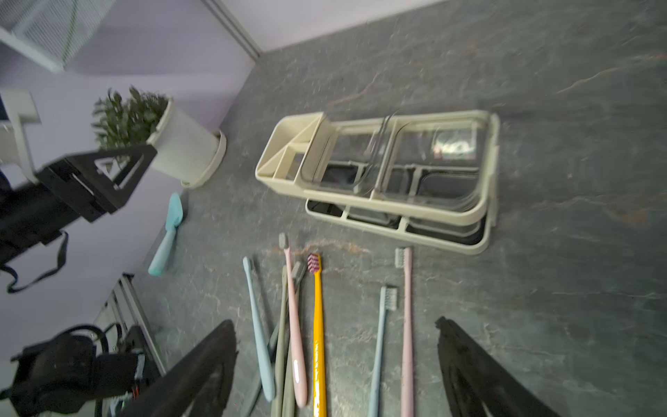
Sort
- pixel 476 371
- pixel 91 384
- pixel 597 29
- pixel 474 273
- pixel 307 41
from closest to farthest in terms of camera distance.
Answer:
pixel 476 371 < pixel 474 273 < pixel 597 29 < pixel 91 384 < pixel 307 41

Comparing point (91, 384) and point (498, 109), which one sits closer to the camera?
point (498, 109)

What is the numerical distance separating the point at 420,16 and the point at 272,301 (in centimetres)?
48.7

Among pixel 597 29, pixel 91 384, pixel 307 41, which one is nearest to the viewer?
pixel 597 29

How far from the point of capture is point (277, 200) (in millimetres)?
413

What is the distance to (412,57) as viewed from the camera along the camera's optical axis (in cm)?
36.8

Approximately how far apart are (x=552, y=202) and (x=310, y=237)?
26.8cm

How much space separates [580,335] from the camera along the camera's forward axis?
6.72 inches

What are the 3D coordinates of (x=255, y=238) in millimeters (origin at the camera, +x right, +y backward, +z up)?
(-137, -404, -58)

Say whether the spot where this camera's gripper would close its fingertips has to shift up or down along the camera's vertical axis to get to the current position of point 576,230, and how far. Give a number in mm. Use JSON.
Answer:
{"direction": "up", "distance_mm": 29}

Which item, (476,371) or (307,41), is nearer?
(476,371)

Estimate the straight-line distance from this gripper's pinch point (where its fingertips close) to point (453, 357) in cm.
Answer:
4.5

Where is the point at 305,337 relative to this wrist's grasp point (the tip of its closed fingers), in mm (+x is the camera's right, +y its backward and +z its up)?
(-37, -190, -103)

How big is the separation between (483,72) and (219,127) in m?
0.650

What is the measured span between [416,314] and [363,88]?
0.334 meters

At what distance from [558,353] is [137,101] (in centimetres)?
73.4

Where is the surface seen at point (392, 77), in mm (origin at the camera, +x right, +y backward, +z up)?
(92, -374, 186)

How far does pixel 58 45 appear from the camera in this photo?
1.304 feet

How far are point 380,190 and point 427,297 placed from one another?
118mm

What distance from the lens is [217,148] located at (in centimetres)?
59.0

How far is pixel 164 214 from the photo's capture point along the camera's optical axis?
659 millimetres

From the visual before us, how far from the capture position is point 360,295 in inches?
10.58

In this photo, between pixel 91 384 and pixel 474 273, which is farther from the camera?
pixel 91 384

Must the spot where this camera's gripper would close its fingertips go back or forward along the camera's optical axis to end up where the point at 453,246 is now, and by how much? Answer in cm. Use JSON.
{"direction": "forward", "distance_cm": 12.7}

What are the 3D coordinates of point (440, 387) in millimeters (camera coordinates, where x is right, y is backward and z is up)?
(90, -201, -149)

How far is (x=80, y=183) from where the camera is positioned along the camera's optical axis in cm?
24.0

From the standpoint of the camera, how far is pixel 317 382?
0.812ft
